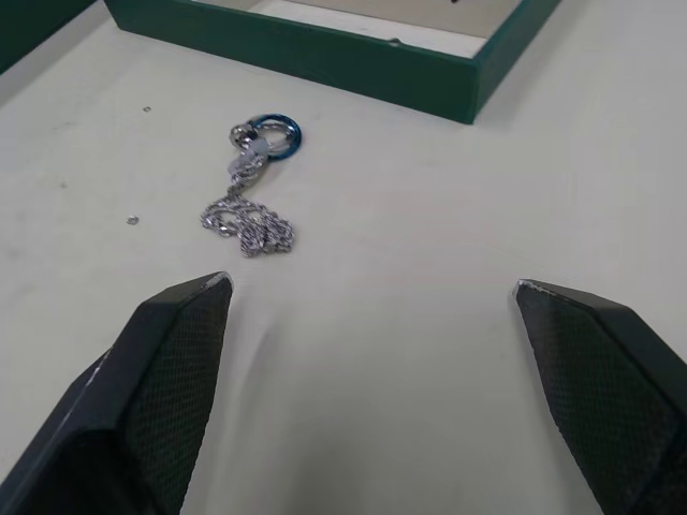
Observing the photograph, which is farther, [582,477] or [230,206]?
[230,206]

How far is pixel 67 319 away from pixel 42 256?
0.030 metres

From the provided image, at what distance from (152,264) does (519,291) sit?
0.347ft

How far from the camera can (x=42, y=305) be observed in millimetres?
125

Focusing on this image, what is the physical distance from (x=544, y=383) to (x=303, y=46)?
0.152 meters

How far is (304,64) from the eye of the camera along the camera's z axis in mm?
177

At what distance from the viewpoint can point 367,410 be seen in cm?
9.7

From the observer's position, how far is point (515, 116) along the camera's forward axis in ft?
0.489

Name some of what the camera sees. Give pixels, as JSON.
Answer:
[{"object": "loose chain", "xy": [252, 219]}]

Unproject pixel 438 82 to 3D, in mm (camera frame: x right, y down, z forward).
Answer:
(33, -61, 145)

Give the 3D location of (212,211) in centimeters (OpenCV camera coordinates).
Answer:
(-4.3, -1.5, 13.9)

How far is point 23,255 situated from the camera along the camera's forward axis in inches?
5.43

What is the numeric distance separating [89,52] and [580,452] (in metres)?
0.269

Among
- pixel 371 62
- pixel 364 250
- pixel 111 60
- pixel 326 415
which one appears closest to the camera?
pixel 326 415

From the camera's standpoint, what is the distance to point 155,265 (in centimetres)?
12.9

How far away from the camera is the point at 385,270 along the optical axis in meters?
0.118

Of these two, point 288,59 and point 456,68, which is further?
point 288,59

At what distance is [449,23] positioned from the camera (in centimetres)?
17.9
